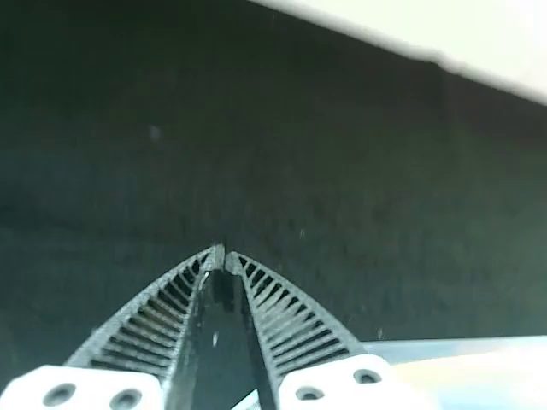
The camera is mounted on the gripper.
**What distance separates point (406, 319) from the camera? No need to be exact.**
About 265 millimeters.

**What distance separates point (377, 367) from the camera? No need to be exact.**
About 78 millimeters.

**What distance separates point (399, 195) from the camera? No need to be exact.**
About 322 millimeters.

